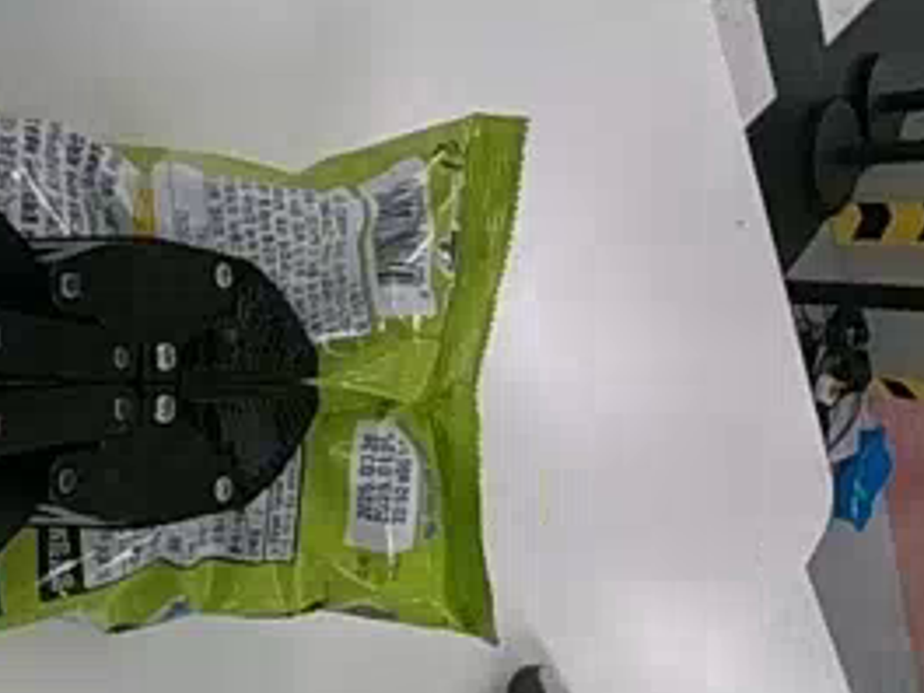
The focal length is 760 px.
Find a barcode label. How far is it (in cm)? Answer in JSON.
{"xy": [397, 190], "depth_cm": 25.1}
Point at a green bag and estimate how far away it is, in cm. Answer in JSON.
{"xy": [376, 232], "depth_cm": 24.9}
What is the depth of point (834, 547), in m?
2.722
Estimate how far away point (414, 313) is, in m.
0.248
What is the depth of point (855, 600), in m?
2.960
